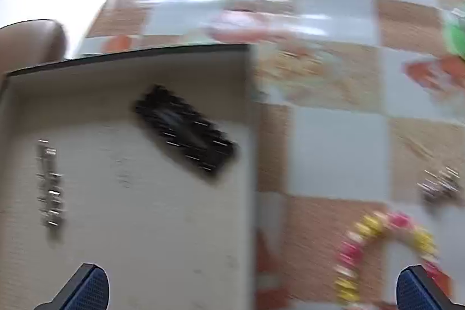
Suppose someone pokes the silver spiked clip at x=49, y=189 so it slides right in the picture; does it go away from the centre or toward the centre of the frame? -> toward the centre
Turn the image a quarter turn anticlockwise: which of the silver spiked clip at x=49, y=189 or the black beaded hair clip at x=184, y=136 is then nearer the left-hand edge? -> the black beaded hair clip
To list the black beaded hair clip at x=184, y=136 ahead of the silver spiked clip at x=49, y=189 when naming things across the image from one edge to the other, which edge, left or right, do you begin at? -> right
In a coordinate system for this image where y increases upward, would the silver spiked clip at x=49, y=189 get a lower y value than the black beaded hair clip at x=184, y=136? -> yes
